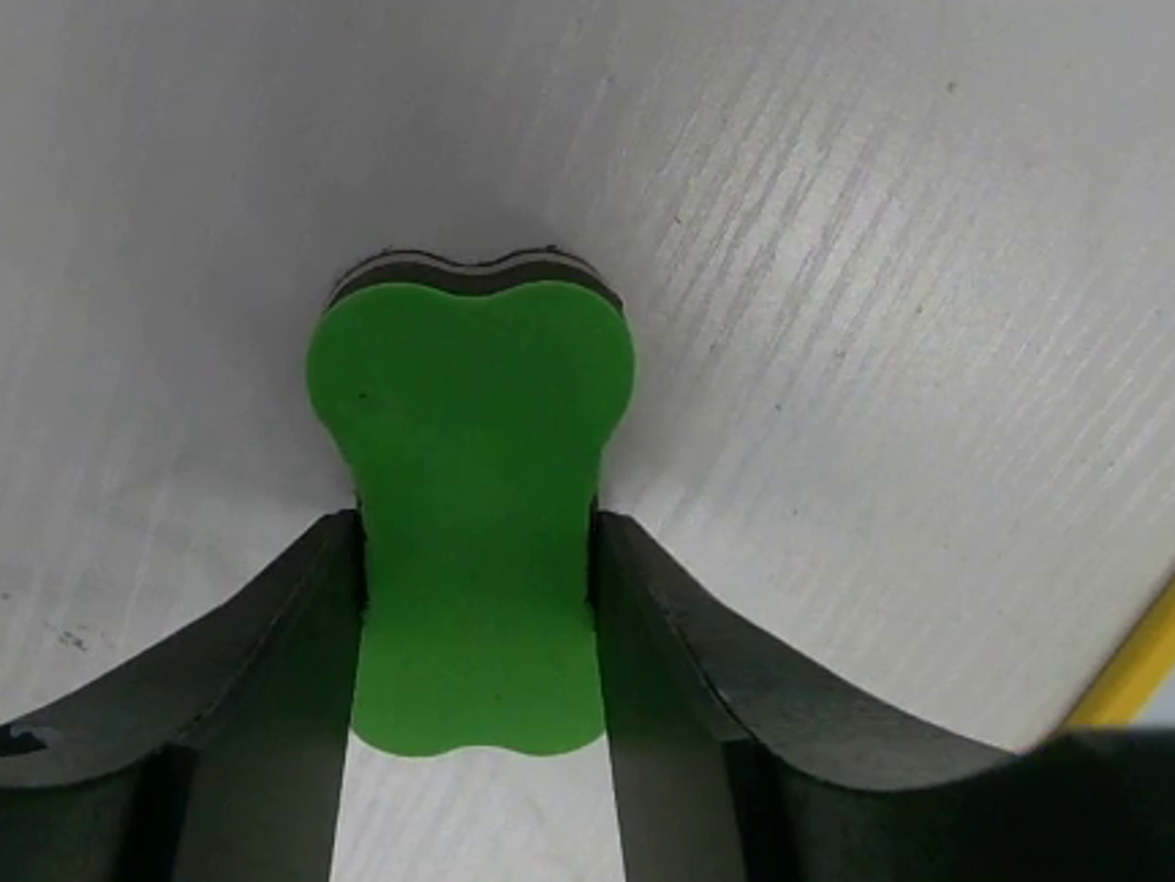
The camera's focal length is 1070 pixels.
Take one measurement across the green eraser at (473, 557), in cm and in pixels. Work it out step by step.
True span ≈ 6.8 cm
Endpoints: (468, 269), (477, 745)
Span in the image = √((477 - 468)² + (745 - 269)²) = 476 px
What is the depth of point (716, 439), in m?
0.16
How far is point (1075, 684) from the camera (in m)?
0.17
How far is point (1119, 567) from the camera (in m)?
0.16
